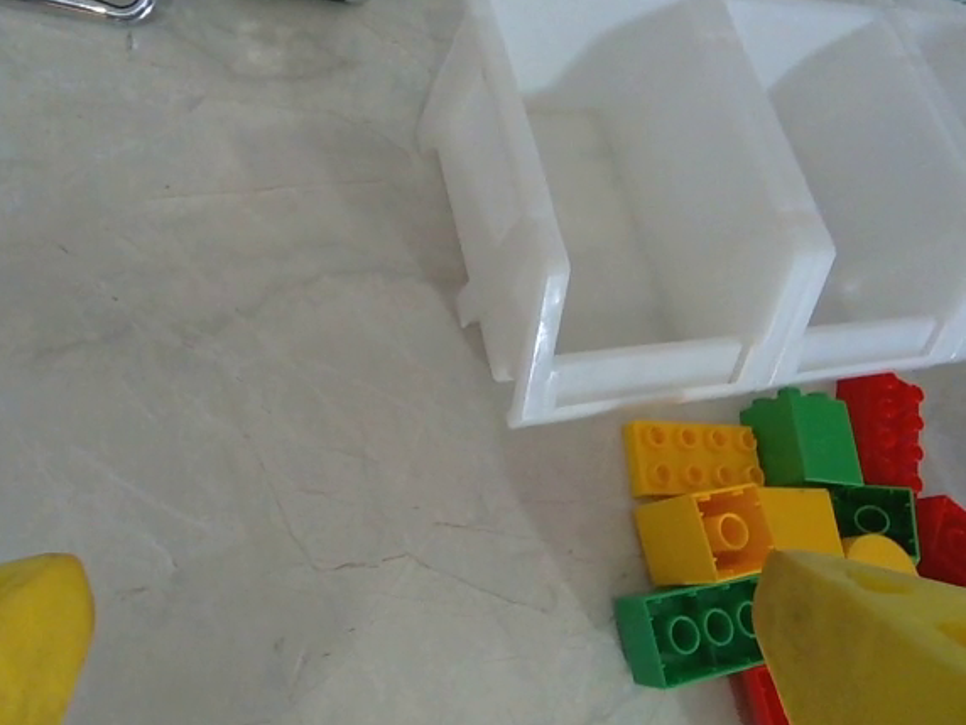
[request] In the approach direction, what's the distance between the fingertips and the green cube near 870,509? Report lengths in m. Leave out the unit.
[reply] 0.160
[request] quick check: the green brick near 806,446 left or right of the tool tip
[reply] right
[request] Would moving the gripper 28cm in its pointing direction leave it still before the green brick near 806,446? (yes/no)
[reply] no
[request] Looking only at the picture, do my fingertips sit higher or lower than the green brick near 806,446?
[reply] lower
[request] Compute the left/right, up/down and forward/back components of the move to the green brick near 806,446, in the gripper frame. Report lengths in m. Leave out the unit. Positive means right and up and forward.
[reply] [0.168, -0.093, 0.165]
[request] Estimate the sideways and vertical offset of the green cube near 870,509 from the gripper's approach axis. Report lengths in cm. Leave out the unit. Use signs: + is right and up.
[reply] [20.2, -12.4]
